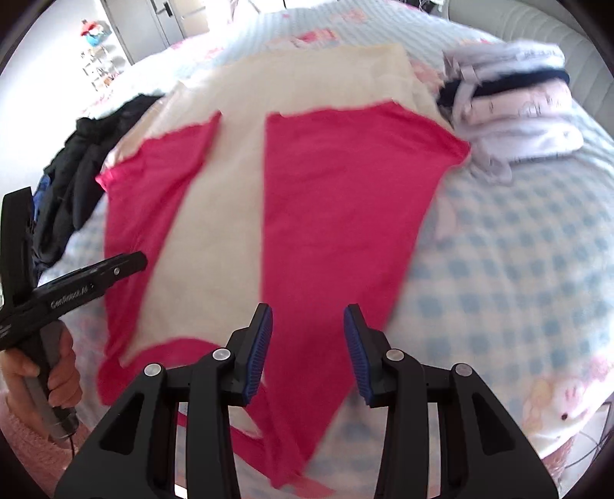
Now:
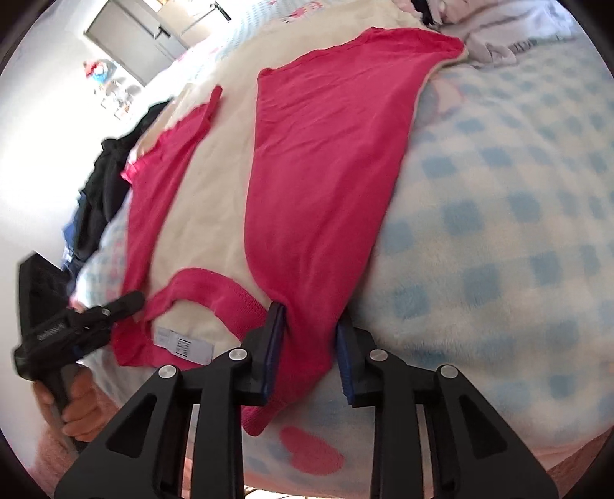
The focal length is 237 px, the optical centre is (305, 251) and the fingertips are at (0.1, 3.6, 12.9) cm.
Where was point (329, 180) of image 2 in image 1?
[341, 300]
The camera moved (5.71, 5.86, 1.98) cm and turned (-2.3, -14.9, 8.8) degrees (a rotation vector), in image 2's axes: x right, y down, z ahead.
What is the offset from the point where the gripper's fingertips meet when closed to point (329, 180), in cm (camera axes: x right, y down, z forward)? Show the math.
In image 1: (341, 300)
Lens distortion: small
Without the rotation = (341, 300) rotated by (2.3, 14.9, -8.8) degrees = (415, 282)
Disparity in y = 282 − 180 = 102 px
Pixels from centre = 282 − 251 = 31 px
Depth = (focal length × move down − pixels from centre × move ahead) / disparity = (237 × 5.86 − 31 × 1.98) / 102 = (1388.82 − 61.38) / 102 = 1327.44 / 102 = 13.0 cm
Right of the camera = (x − centre x) × depth / focal length = (329 − 305) × 13.0 / 237 = 1.3 cm
Down from the camera = (y − centre y) × depth / focal length = (180 − 251) × 13.0 / 237 = -3.9 cm
Offset = (right, down, depth) − fingertips = (1.3, -3.9, 13.0) − (0.1, 3.6, 12.9) = (1.2, -7.5, 0.1) cm
Between the fingers? no
